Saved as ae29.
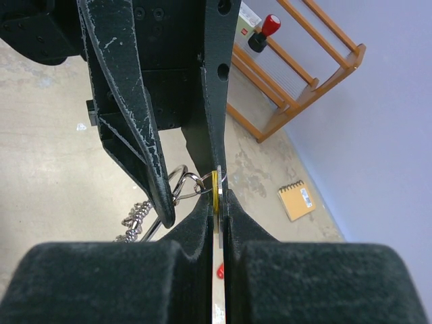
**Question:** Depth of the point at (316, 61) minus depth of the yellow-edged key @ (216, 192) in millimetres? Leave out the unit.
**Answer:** 557

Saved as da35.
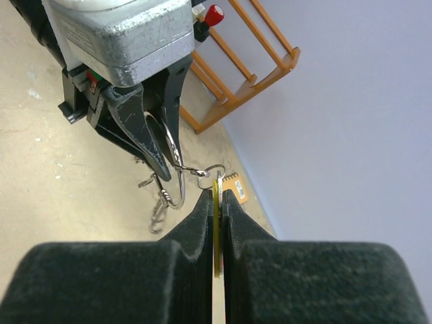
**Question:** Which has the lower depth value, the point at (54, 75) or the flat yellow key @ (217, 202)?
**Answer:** flat yellow key @ (217, 202)

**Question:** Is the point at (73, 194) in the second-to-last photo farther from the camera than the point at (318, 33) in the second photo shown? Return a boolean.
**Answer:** false

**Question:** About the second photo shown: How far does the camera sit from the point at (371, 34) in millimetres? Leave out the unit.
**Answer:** 552

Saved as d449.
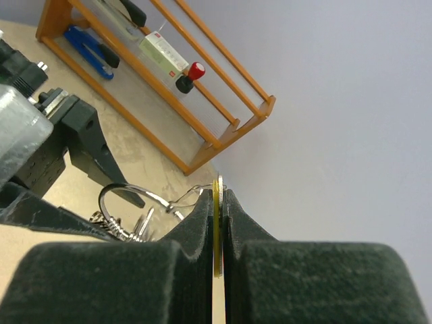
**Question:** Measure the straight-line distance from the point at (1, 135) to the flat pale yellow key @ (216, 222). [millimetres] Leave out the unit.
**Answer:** 91

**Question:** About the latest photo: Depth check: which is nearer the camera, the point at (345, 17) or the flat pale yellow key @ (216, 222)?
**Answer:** flat pale yellow key @ (216, 222)

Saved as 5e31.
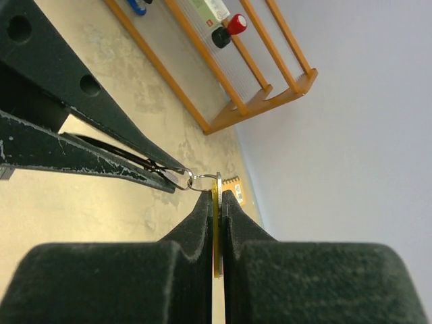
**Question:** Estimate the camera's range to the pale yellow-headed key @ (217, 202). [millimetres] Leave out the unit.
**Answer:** 119

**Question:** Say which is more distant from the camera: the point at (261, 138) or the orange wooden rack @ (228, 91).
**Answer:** point at (261, 138)

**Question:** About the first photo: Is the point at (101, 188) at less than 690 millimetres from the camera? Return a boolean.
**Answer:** true

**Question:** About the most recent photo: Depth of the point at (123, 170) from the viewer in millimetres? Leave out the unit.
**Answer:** 133

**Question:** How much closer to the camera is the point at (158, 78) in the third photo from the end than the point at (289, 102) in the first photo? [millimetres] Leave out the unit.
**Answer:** 412

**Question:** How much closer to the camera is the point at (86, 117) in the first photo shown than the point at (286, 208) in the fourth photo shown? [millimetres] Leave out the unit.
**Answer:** 274

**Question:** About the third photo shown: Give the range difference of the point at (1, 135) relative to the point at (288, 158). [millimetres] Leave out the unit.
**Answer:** -624

